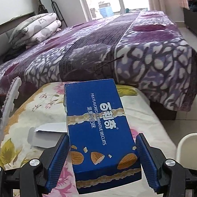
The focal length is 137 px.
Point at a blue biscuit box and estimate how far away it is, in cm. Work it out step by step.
Position in the image: (101, 130)
Edge pixels: (69, 140), (130, 128)
Size in the image = sqrt((130 - 69)^2 + (140 - 128)^2) = 62 px
Actual size: about 5.3 cm
Distance = focal length * actual size / size in the image = 137 * 5.3 / 62 = 11.7 cm
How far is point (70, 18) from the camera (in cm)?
233.1
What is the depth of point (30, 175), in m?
0.060
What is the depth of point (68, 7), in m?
2.163
